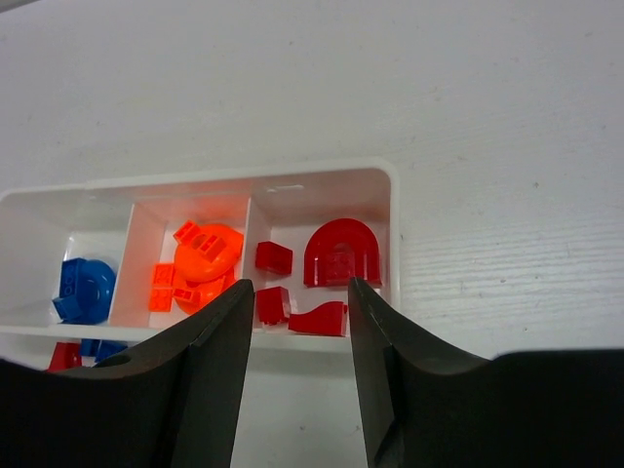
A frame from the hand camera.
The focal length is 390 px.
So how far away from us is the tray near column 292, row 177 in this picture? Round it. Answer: I'd estimate 21 cm.
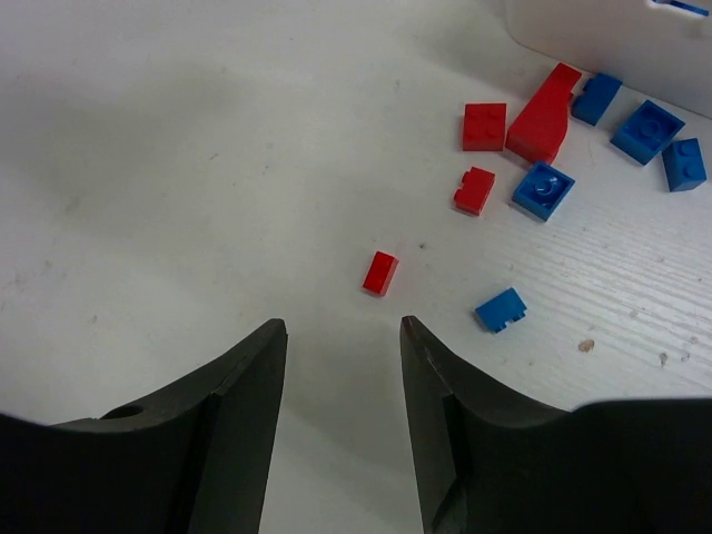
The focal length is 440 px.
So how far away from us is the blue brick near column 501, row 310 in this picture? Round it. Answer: I'd estimate 16 cm.
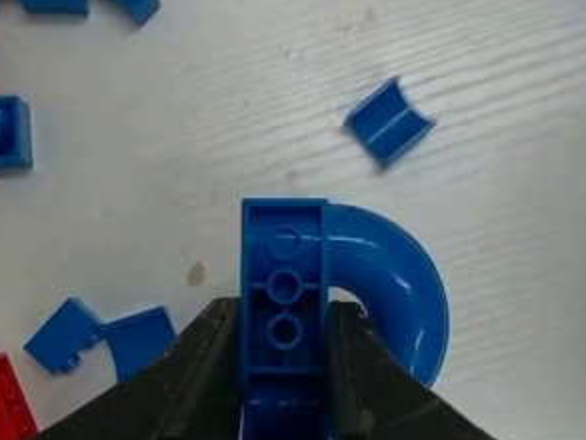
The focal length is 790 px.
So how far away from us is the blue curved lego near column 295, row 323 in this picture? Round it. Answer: I'd estimate 14 cm.
